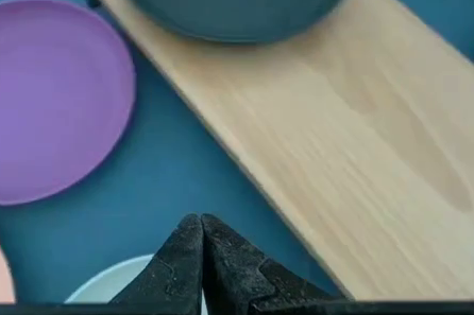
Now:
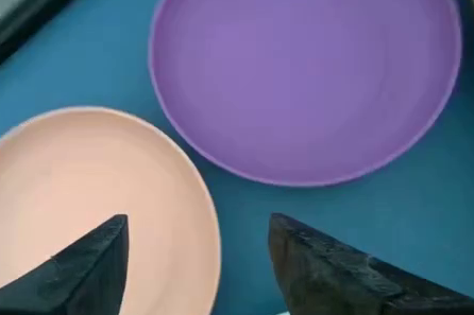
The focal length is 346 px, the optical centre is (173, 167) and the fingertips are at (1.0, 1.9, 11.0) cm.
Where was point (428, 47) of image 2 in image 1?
[114, 69]
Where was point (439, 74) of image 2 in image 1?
[124, 84]
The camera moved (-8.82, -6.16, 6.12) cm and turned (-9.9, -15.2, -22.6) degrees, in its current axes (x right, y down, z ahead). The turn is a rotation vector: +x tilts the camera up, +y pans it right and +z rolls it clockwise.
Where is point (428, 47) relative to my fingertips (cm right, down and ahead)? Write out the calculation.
Same point in image 1: (114, 69)
Lens distortion: small
Without the rotation = (114, 69) rotated by (9.9, 15.2, 22.6) degrees = (261, 3)
Parallax in x = 261 − 428 = -167 px
Pixels from centre = 261 − 173 = 88 px
Depth = (focal length × move right − pixels from centre × move ahead) / parallax = (346 × (-8.82) − 88 × 6.12) / (-167) = (-3051.72 − 538.56) / (-167) = -3590.28 / (-167) = 21.5 cm
Right of the camera ≈ 16.1 cm
Down from the camera ≈ -7.6 cm
Offset = (right, down, depth) − fingertips = (16.1, -7.6, 21.5) − (1.0, 1.9, 11.0) = (15.1, -9.5, 10.5) cm
If I closed now, would that point be between the fingertips? no
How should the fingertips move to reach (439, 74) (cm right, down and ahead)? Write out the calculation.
Same point in image 1: (124, 84)
Lens distortion: small
Without the rotation = (124, 84) rotated by (9.9, 15.2, 22.6) degrees = (265, 22)
Parallax in x = 265 − 439 = -174 px
Pixels from centre = 265 − 173 = 92 px
Depth = (focal length × move right − pixels from centre × move ahead) / parallax = (346 × (-8.82) − 92 × 6.12) / (-174) = (-3051.72 − 563.04) / (-174) = -3614.76 / (-174) = 20.8 cm
Right of the camera ≈ 16.3 cm
Down from the camera ≈ -5.6 cm
Offset = (right, down, depth) − fingertips = (16.3, -5.6, 20.8) − (1.0, 1.9, 11.0) = (15.3, -7.5, 9.8) cm
If I closed now, would that point be between the fingertips? no
